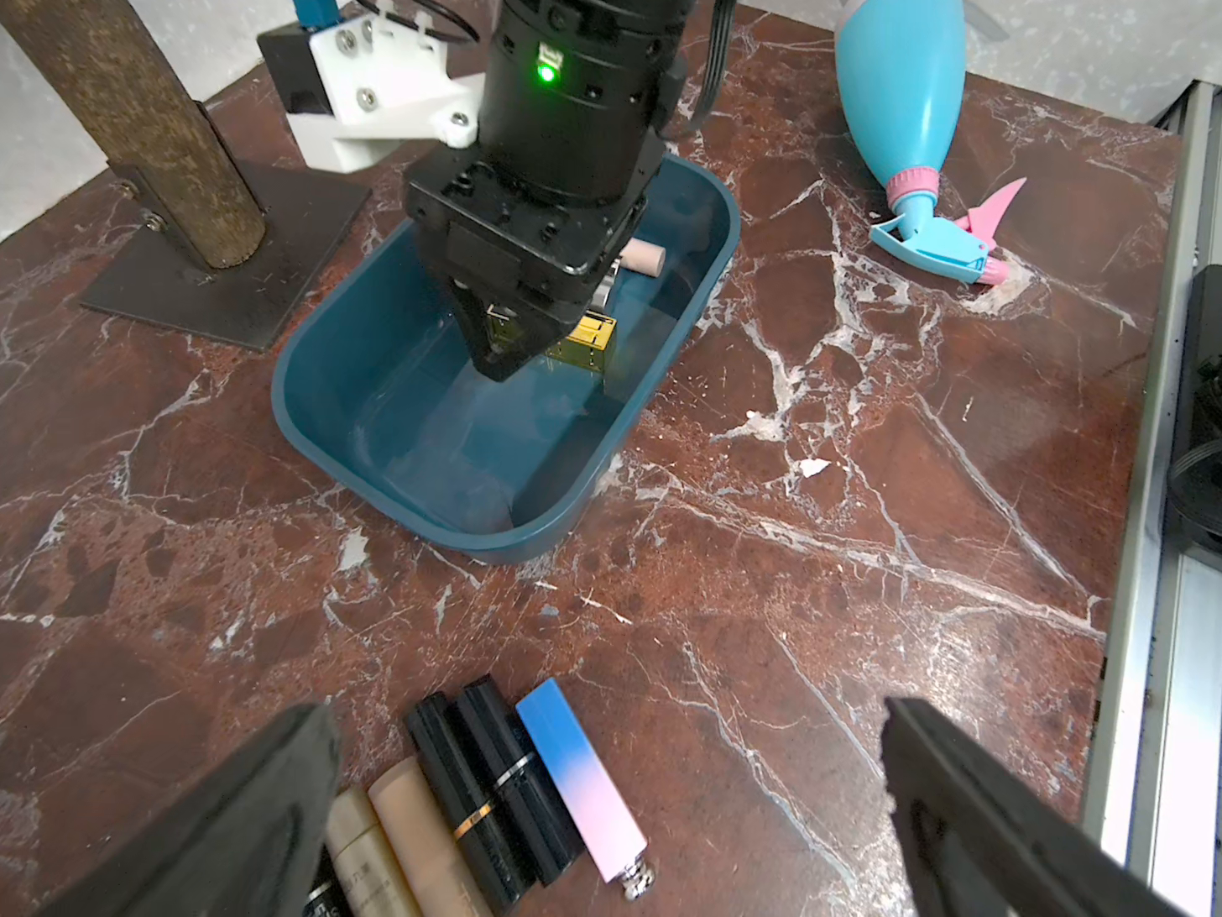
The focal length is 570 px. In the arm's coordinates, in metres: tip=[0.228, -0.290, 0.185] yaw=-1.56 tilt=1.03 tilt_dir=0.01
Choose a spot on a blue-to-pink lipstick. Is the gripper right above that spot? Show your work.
Blue-to-pink lipstick: at (579, 783)
Where the gripper would land: (608, 765)
Error right in the image: about -0.011 m
Error up in the image: about -0.006 m
Image right, in the arm's axes = (cos(yaw), sin(yaw)) = (cos(-1.56), sin(-1.56)) = (0.011, -1.000)
Image up, in the arm's axes = (-sin(yaw), cos(yaw)) = (1.000, 0.011)
Move = error right * image right + error up * image up = -0.011 * (0.011, -1.000) + (-0.006) * (1.000, 0.011) = (-0.006, 0.011) m
New position = tip + move = (0.228, -0.290) + (-0.006, 0.011) = (0.222, -0.279) m
Length of the move = sqrt((-0.006)^2 + 0.011^2) = 0.013 m
Lined up (within 0.02 m)? 0.013 < 0.02, so yes
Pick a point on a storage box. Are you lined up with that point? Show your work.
Storage box: at (412, 424)
Where the gripper would land: (608, 765)
Error right in the image: about -0.110 m
Error up in the image: about 0.158 m
Image right, in the arm's axes = (cos(yaw), sin(yaw)) = (cos(-1.56), sin(-1.56)) = (0.011, -1.000)
Image up, in the arm's axes = (-sin(yaw), cos(yaw)) = (1.000, 0.011)
Move = error right * image right + error up * image up = -0.110 * (0.011, -1.000) + 0.158 * (1.000, 0.011) = (0.157, 0.112) m
New position = tip + move = (0.228, -0.290) + (0.157, 0.112) = (0.385, -0.178) m
Length of the move = sqrt(0.157^2 + 0.112^2) = 0.193 m
Lined up (within 0.02 m)? 0.193 >= 0.02, so no
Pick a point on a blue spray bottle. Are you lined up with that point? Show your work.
Blue spray bottle: at (909, 82)
Where the gripper would land: (608, 765)
Error right in the image: about 0.206 m
Error up in the image: about 0.364 m
Image right, in the arm's axes = (cos(yaw), sin(yaw)) = (cos(-1.56), sin(-1.56)) = (0.011, -1.000)
Image up, in the arm's axes = (-sin(yaw), cos(yaw)) = (1.000, 0.011)
Move = error right * image right + error up * image up = 0.206 * (0.011, -1.000) + 0.364 * (1.000, 0.011) = (0.366, -0.202) m
New position = tip + move = (0.228, -0.290) + (0.366, -0.202) = (0.594, -0.492) m
Length of the move = sqrt(0.366^2 + (-0.202)^2) = 0.418 m
Lined up (within 0.02 m)? 0.418 >= 0.02, so no
